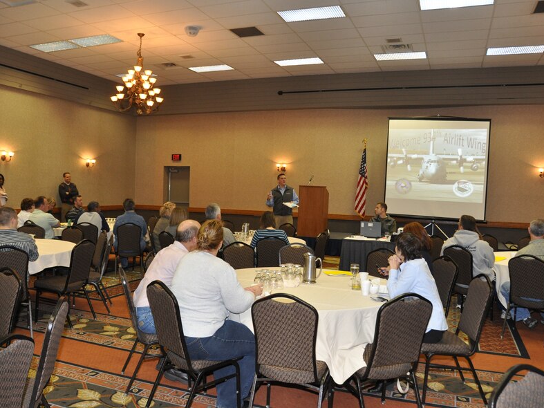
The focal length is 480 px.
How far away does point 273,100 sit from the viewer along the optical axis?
12687mm

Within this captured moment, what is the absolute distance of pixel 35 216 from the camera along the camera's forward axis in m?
7.45

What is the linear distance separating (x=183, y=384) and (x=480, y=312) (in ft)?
7.85

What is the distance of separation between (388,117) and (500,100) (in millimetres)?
2500

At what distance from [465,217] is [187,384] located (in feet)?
14.4

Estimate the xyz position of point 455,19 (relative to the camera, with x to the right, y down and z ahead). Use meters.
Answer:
(2.90, -2.93, 7.65)

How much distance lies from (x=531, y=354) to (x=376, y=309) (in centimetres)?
271

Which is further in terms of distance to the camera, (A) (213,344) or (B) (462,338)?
(B) (462,338)

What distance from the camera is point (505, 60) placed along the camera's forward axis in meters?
10.0

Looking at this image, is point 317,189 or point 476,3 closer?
point 476,3

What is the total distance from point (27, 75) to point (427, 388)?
35.5ft

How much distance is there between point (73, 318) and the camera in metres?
5.76

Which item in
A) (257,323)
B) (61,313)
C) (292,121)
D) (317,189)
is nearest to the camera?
(61,313)

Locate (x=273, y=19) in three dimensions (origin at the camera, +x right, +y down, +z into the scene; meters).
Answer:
(0.02, -3.07, 8.02)

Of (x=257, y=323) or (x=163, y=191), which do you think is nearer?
(x=257, y=323)

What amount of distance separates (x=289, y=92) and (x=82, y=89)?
5360 millimetres

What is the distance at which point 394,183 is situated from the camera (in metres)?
11.6

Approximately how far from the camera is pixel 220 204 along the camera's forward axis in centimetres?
1385

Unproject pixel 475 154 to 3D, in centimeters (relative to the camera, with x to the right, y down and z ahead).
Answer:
(456, -111, 1082)

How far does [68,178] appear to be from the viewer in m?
12.1

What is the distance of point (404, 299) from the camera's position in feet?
10.6

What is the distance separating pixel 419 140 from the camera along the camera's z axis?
11.2 meters

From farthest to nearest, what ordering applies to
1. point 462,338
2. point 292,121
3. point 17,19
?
point 292,121 > point 17,19 > point 462,338
